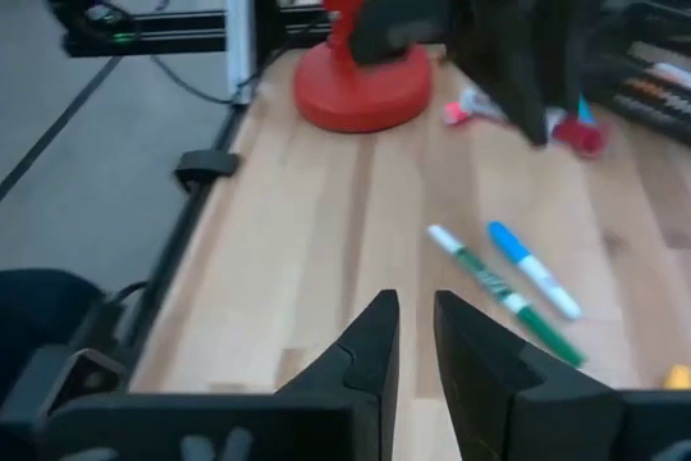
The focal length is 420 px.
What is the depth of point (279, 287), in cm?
30.1
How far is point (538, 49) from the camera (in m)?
0.209
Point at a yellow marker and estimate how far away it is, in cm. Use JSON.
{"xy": [680, 379], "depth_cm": 23.4}
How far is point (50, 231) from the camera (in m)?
1.513
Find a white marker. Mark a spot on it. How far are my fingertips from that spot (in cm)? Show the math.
Where the fingertips would meet: pixel (417, 304), depth ≈ 10.9 cm
White marker: pixel (504, 238), depth ≈ 29.8 cm
Ahead = object depth - fingertip depth = 29.8 - 10.9 = 18.9 cm
Right of the fingertips ≈ 8.1 cm
Down from the fingertips ≈ -1.5 cm
Straight-line distance = √(ahead² + right² + down²) = √(18.9² + 8.1² + (-1.5)²) = 20.6 cm
